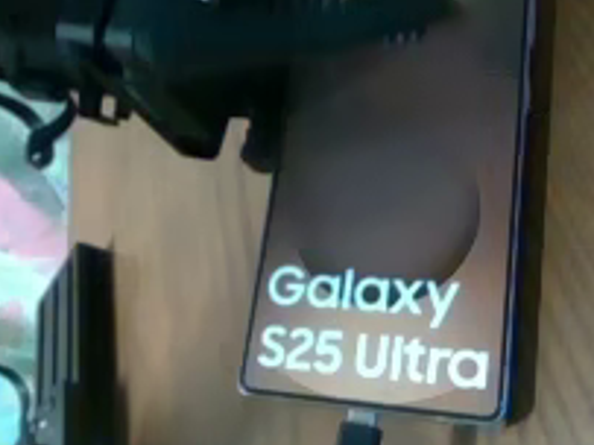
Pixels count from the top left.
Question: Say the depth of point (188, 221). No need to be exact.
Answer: 0.48 meters

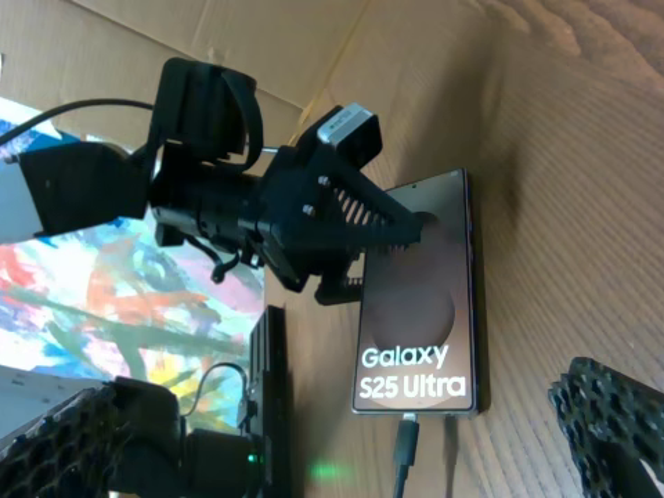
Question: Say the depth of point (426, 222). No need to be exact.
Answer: 0.31 meters

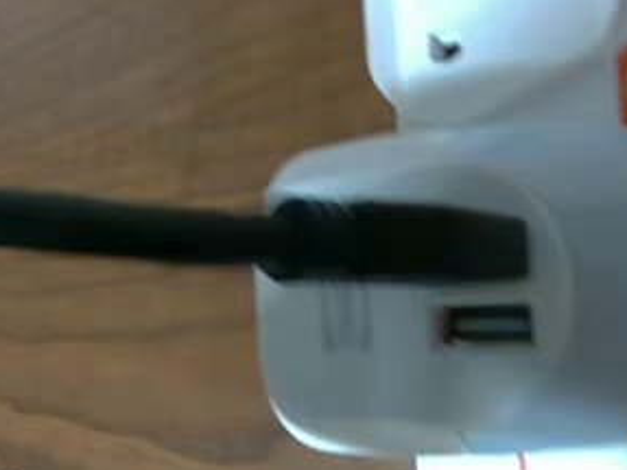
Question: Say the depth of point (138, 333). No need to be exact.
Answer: 0.22 meters

